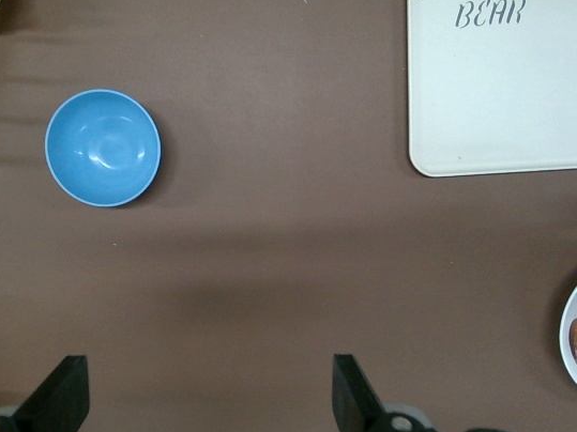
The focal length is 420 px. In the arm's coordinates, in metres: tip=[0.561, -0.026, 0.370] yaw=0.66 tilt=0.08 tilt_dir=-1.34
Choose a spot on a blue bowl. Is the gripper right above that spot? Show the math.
Blue bowl: pixel (102, 148)
Where the gripper would land: (239, 208)
Gap right in the picture ~ -0.169 m
Gap up in the picture ~ 0.081 m
Picture right, in the arm's axes = (cos(yaw), sin(yaw)) = (cos(0.66), sin(0.66)) = (0.790, 0.613)
Picture up, in the arm's axes = (-sin(yaw), cos(yaw)) = (-0.613, 0.790)
Move = gap right * picture right + gap up * picture up = -0.169 * (0.790, 0.613) + 0.081 * (-0.613, 0.790) = (-0.183, -0.040) m
New position = tip + move = (0.561, -0.026) + (-0.183, -0.040) = (0.378, -0.066) m
Length of the move = sqrt((-0.183)**2 + (-0.040)**2) = 0.187 m
Lined up (within 0.02 m)? 0.187 >= 0.02, so no
